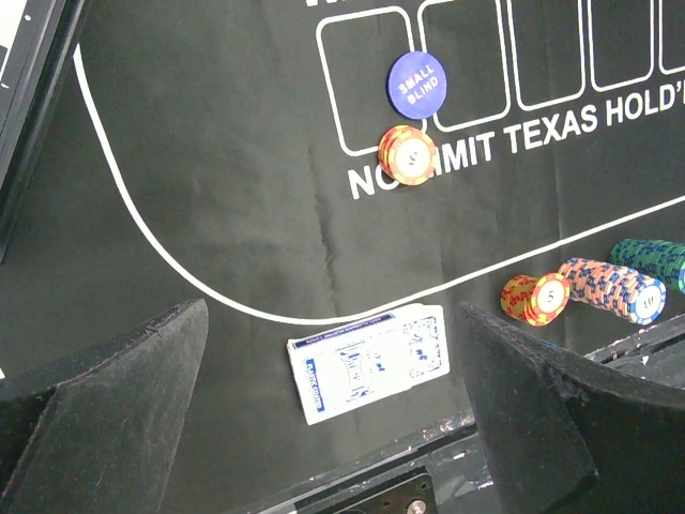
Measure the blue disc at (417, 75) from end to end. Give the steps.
True span ~ 4.8 cm
Edges: (417, 51), (417, 119)
Span in pixels = 119 - 51 = 68 px
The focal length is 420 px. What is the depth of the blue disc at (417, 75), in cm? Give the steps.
Distance from the camera = focal length * true span / span in pixels = 420 * 4.8 / 68 = 29.6 cm
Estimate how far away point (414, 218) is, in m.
0.338
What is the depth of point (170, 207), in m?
0.281
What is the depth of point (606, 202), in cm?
39.6
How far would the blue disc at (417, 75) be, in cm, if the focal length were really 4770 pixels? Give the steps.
Distance from the camera = focal length * true span / span in pixels = 4770 * 4.8 / 68 = 336.7 cm
